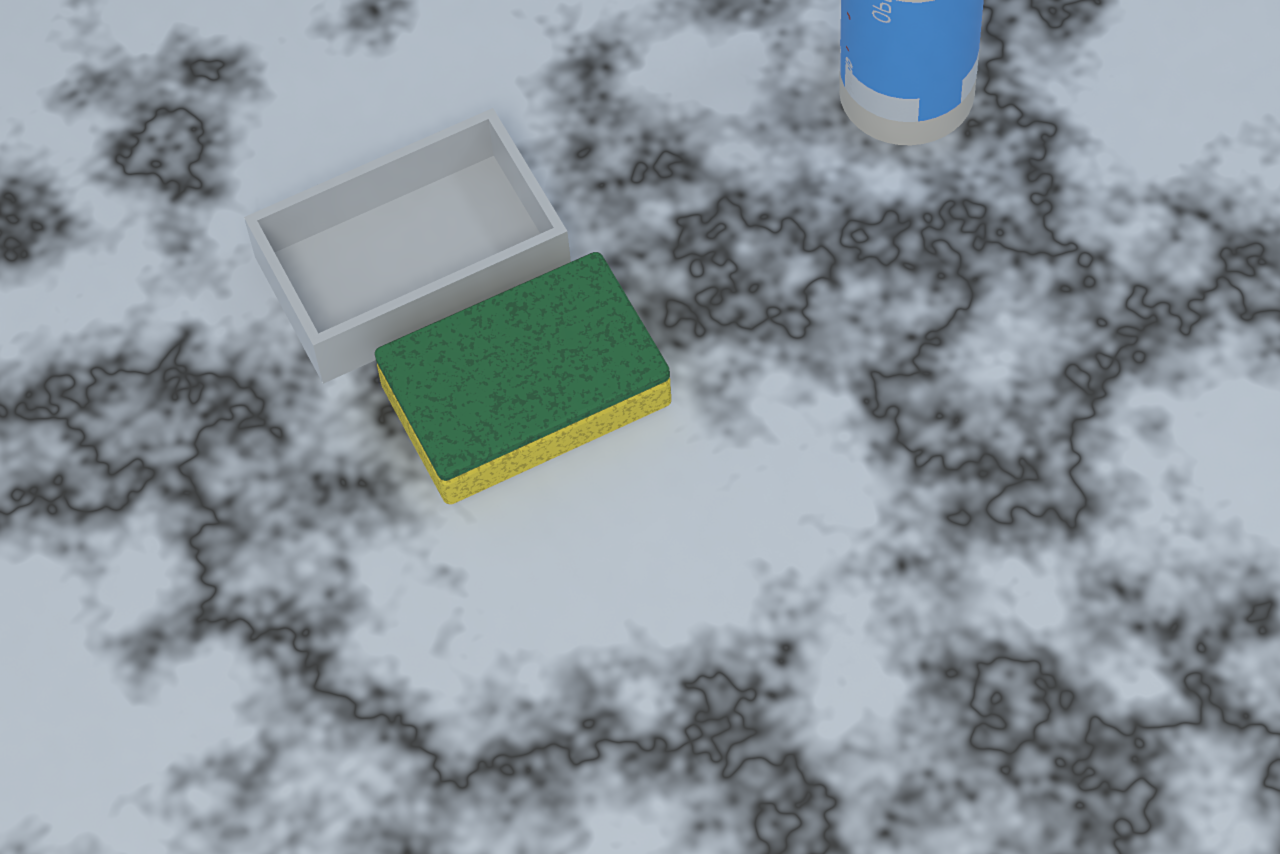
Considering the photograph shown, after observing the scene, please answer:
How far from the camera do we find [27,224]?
3.735ft

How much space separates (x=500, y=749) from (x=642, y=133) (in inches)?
9.95

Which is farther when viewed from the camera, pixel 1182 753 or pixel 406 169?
pixel 406 169

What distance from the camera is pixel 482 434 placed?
105.8cm

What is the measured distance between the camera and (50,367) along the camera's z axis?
1107mm

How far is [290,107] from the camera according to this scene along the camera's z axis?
3.805 feet

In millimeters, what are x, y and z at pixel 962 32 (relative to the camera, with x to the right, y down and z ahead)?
(114, -140, 1090)

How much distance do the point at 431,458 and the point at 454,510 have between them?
0.083 ft

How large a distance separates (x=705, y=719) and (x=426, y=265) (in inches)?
8.11

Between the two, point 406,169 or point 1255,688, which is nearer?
point 1255,688

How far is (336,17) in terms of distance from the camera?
118.0 centimetres

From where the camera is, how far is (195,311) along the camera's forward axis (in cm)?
111.6

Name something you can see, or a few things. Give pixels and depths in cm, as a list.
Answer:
- sponge (523, 377): 106.9 cm

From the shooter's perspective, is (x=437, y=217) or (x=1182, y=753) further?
(x=437, y=217)

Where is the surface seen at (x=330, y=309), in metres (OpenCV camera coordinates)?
(-0.112, -0.042, 1.111)

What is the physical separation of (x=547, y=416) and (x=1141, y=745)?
230 mm

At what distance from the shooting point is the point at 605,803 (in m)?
1.015

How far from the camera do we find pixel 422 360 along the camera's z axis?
1.074m
